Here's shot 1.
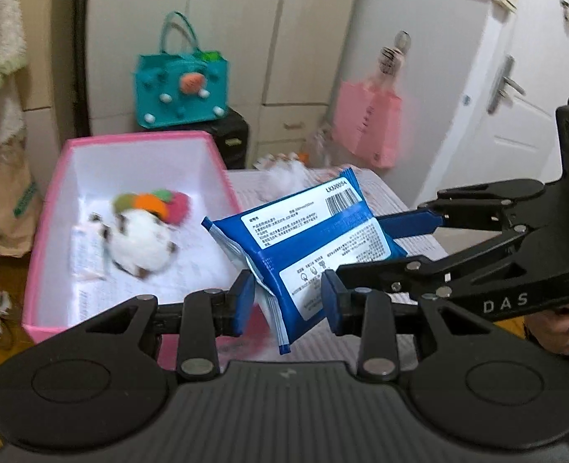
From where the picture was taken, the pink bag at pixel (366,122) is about 42.2 inches away.
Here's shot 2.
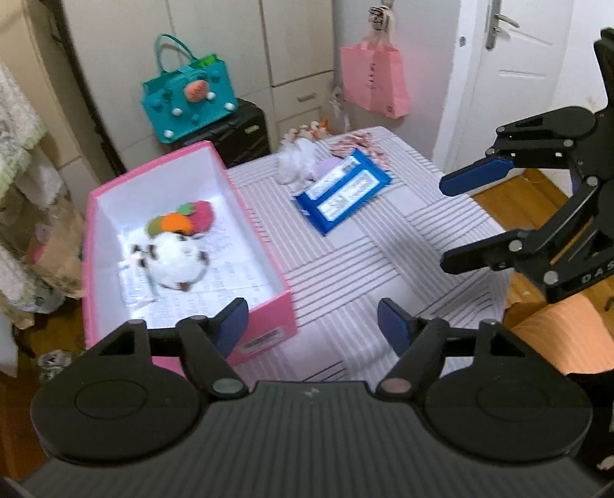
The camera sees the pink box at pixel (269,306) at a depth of 8.9 inches.
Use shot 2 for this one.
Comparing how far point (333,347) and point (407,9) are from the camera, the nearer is point (333,347).
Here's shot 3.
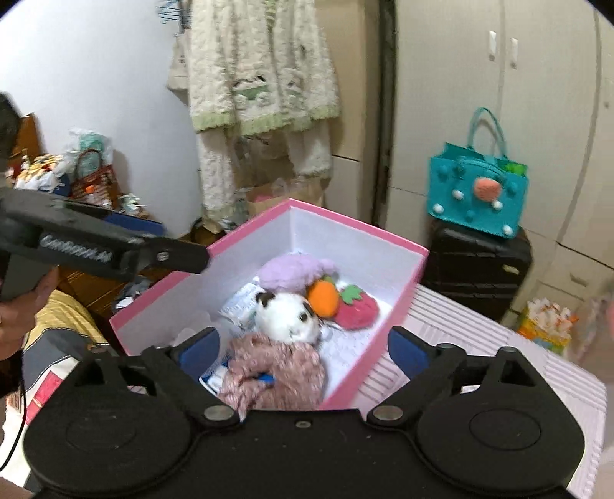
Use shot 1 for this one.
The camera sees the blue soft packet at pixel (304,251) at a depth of 6.6 inches.
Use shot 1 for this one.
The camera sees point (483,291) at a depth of 4.1 inches.
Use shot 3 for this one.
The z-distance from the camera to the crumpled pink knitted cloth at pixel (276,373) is 9.7 inches.
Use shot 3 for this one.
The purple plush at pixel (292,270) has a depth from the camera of 12.3 inches.
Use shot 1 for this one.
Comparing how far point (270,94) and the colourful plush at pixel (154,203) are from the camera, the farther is point (270,94).
